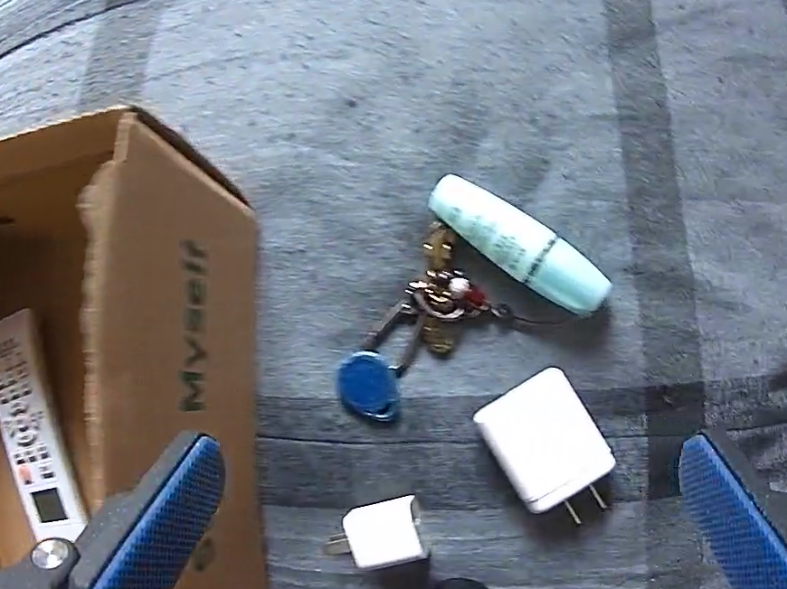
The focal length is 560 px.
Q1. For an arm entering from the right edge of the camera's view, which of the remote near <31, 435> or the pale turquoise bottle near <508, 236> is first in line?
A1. The pale turquoise bottle

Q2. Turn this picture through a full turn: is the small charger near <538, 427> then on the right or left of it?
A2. Right

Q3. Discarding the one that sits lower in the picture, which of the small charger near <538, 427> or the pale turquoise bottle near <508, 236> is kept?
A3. The pale turquoise bottle

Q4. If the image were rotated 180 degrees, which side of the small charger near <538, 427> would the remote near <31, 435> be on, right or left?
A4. Right

